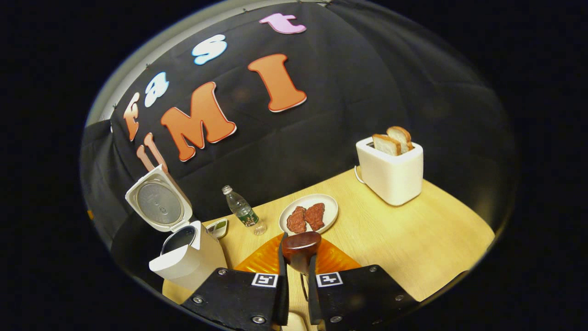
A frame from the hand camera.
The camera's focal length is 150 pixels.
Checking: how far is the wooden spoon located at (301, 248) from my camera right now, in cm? 9.2
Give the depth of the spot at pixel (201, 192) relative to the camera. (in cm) 66.9
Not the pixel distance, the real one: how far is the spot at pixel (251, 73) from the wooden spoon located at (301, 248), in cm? 65.4
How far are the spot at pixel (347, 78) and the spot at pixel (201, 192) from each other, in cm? 95.2
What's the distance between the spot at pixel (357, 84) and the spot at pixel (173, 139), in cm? 90.8
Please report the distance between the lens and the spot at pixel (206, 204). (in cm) 70.3
